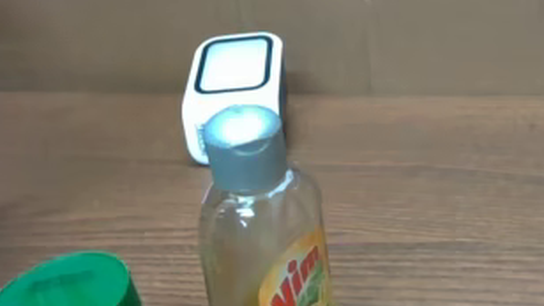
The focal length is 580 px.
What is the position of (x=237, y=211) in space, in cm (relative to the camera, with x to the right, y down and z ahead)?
(-1.3, 2.2, 22.6)

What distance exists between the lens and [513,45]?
55.3 centimetres

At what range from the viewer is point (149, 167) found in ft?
1.862

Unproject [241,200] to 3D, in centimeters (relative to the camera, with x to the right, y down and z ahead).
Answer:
(-1.1, 1.8, 22.5)

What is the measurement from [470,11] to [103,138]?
41.2 cm

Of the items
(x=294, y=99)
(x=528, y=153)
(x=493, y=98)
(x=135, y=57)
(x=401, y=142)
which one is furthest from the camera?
(x=135, y=57)

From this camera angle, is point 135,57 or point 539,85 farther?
point 135,57

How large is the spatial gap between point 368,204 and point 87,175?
279 millimetres

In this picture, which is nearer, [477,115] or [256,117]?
[256,117]

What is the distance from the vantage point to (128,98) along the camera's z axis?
75.5 cm

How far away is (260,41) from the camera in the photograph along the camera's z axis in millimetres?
574

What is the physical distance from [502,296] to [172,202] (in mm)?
282

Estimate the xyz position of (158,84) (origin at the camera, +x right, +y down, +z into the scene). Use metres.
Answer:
(-0.143, -0.089, 0.754)

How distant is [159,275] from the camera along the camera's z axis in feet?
1.358

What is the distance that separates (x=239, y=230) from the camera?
0.745ft

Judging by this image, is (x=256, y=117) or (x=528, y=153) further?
(x=528, y=153)

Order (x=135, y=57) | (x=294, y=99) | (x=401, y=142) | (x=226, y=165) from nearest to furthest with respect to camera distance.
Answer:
(x=226, y=165) → (x=401, y=142) → (x=294, y=99) → (x=135, y=57)

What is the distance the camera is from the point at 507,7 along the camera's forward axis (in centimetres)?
53.8

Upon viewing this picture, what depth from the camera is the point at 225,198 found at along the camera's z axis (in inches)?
9.00

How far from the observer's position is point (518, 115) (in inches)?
21.19

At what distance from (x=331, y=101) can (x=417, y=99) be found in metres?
0.097

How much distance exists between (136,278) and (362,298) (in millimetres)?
161

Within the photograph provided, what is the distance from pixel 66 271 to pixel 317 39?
417mm
